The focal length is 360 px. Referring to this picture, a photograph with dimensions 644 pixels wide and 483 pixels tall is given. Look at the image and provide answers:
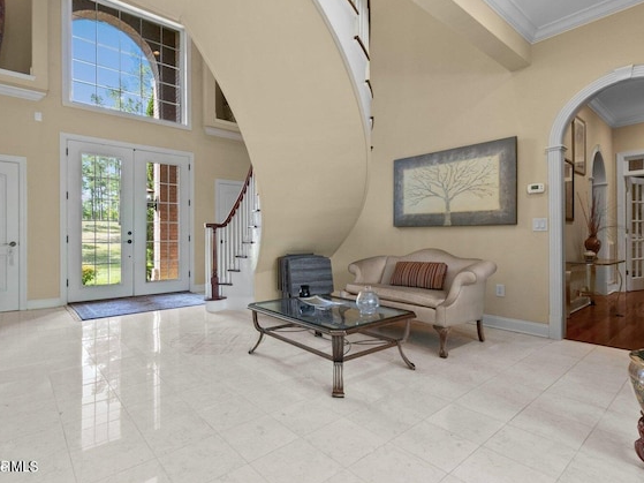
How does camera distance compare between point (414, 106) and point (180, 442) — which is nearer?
point (180, 442)

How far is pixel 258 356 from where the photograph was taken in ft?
9.72

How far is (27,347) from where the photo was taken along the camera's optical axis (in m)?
3.08

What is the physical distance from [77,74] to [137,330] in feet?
13.4

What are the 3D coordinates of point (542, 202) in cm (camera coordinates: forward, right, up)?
(371, 220, 39)

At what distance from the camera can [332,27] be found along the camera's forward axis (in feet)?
8.55

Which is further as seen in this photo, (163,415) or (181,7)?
(181,7)

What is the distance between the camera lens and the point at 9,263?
4470 millimetres

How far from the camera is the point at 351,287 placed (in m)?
4.09

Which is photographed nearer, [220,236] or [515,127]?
[515,127]

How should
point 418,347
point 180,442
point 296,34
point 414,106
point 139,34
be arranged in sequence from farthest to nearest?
point 139,34
point 414,106
point 418,347
point 296,34
point 180,442

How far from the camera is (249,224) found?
4723 mm

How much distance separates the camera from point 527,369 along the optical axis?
9.23 feet

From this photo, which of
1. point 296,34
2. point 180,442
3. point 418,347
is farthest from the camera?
point 418,347

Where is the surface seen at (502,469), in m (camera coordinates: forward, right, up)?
(1.58, 0.78, -0.99)

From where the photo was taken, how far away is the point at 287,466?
5.10 feet

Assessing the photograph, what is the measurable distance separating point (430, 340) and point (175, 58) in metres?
6.22

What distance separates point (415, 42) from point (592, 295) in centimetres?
423

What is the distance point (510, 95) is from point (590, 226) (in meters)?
2.81

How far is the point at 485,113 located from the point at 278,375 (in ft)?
11.7

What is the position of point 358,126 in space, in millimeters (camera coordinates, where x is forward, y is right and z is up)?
(3338, 335, 1070)

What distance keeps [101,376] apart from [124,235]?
3527 mm

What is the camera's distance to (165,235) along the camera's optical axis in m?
5.94
